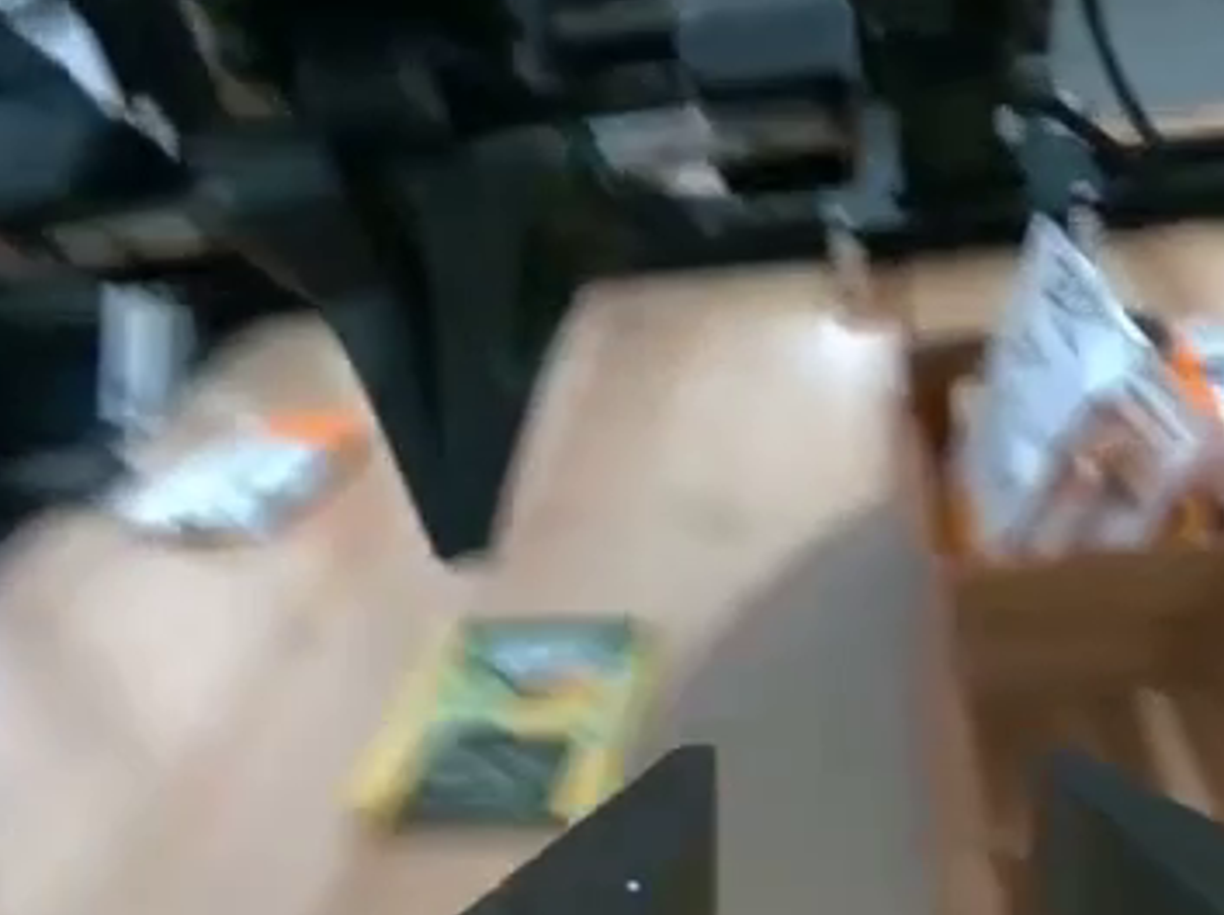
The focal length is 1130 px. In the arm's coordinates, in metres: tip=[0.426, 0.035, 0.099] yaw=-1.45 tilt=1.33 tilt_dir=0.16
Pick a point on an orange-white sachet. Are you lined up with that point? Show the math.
Orange-white sachet: at (1073, 410)
Where the gripper would land if it went straight down: below the picture
Error right in the picture ≈ 0.047 m
Error up in the picture ≈ 0.137 m
Picture right, in the arm's axes = (cos(yaw), sin(yaw)) = (cos(-1.45), sin(-1.45)) = (0.121, -0.993)
Picture up, in the arm's axes = (-sin(yaw), cos(yaw)) = (0.993, 0.121)
Move = error right × picture right + error up × picture up = 0.047 × (0.121, -0.993) + 0.137 × (0.993, 0.121) = (0.142, -0.030) m
New position = tip + move = (0.426, 0.035) + (0.142, -0.030) = (0.568, 0.005) m
Length of the move = √(0.142² + (-0.030)²) = 0.145 m
Lined up (within 0.02 m)? 0.145 ≥ 0.02, so no
